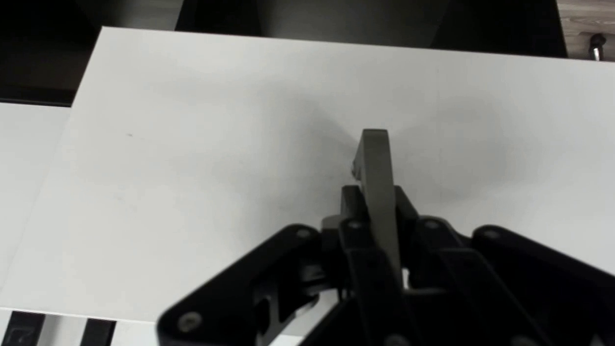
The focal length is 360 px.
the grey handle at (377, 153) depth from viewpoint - 16 cm
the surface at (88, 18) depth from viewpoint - 73 cm
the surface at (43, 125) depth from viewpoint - 33 cm
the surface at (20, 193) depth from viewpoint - 31 cm
